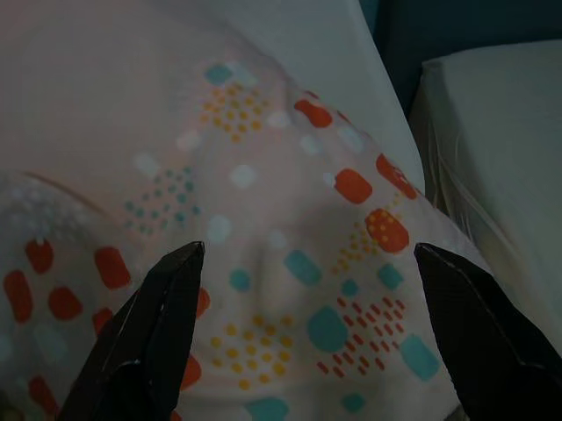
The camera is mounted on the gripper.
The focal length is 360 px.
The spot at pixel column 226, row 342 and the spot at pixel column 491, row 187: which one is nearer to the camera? the spot at pixel column 226, row 342
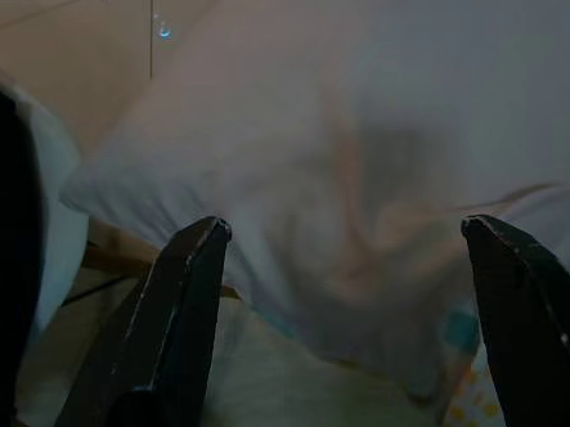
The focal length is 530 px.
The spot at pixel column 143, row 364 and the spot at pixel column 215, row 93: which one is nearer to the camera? the spot at pixel column 143, row 364
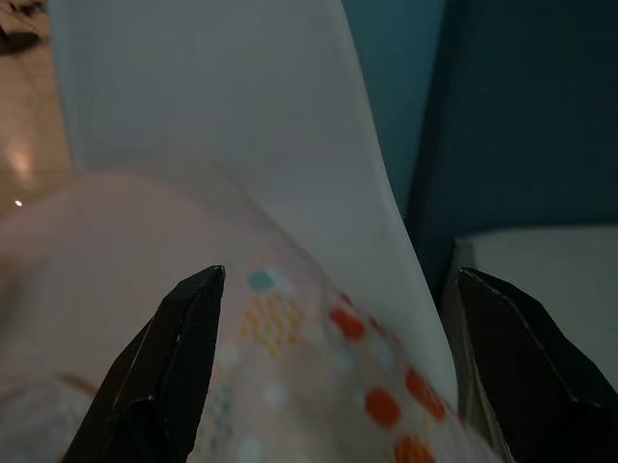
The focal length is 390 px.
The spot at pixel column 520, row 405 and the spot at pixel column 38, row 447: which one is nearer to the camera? the spot at pixel column 520, row 405
